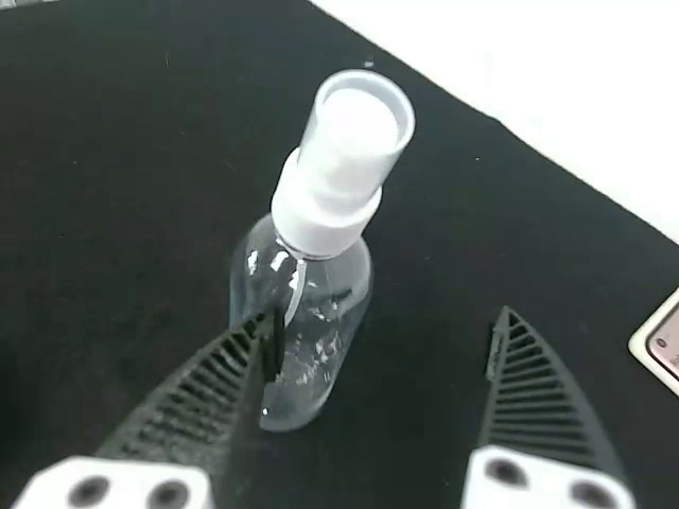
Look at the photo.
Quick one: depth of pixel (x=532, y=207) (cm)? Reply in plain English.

In this image, the depth of pixel (x=532, y=207) is roughly 29.9 cm.

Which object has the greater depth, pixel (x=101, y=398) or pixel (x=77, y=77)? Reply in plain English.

Of pixel (x=101, y=398) and pixel (x=77, y=77), the one sitting further away is pixel (x=77, y=77).

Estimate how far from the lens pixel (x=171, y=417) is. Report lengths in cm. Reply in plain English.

The camera sees pixel (x=171, y=417) at a depth of 9.3 cm.

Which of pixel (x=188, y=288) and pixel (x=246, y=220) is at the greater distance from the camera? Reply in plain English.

Checking pixel (x=188, y=288) against pixel (x=246, y=220), the farther from the camera turns out to be pixel (x=246, y=220).

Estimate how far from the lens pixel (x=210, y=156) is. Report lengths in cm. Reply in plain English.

Seen from the camera, pixel (x=210, y=156) lies at a depth of 27.6 cm.

